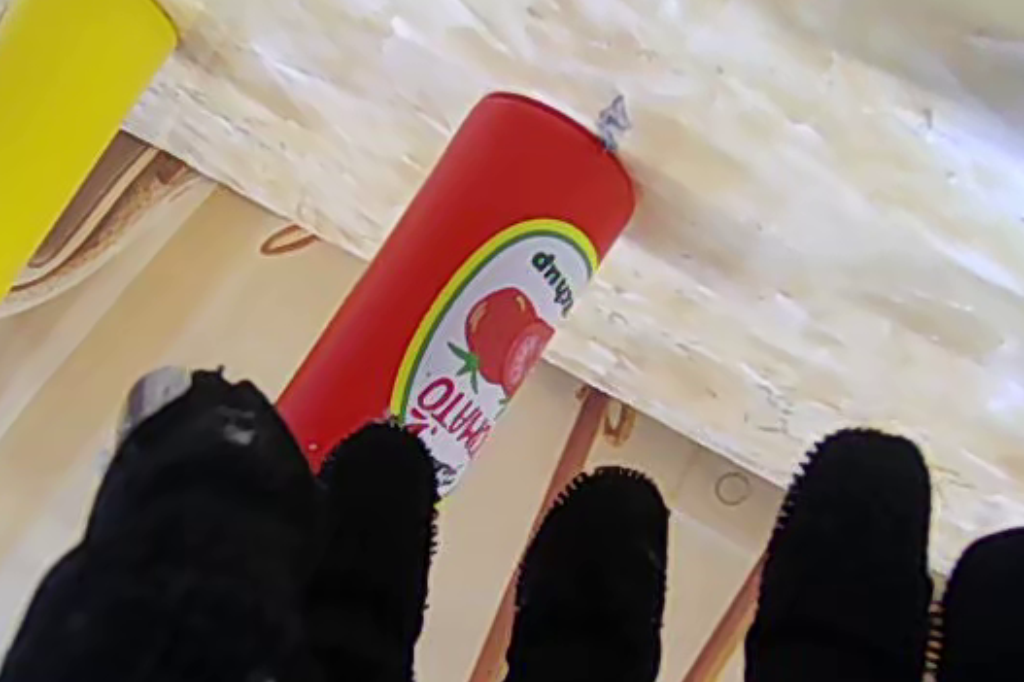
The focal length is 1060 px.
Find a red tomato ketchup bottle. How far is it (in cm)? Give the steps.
Location: (455, 307)
Edges: (382, 250), (539, 354)
Span in pixels = √((539 - 382)² + (354 - 250)²) = 188 px
Actual span ≈ 4.3 cm
Depth = focal length · actual span / span in pixels = 1060 · 4.3 / 188 = 24.2 cm
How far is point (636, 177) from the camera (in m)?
0.245
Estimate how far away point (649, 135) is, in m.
0.222
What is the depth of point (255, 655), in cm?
7.2
